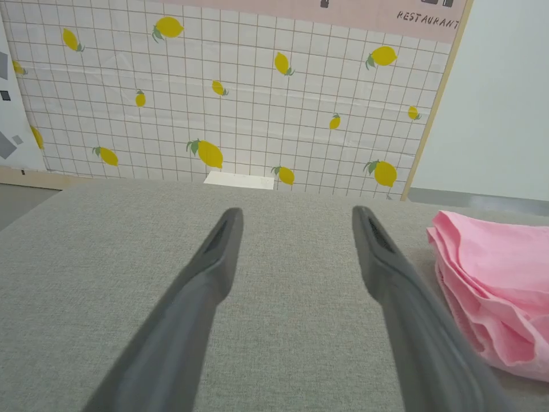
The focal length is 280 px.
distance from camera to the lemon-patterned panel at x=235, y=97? About 84.6 cm.
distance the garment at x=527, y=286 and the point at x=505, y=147 ~109.8 cm
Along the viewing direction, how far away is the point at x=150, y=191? Looks like 42.2 cm.
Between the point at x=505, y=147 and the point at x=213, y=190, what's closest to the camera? The point at x=213, y=190 is closer.
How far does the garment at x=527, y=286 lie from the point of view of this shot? The garment at x=527, y=286 sits about 23.8 cm away.
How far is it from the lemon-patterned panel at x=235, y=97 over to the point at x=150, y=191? The distance is about 52.7 cm.
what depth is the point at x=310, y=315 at 24.3 cm, roughly.
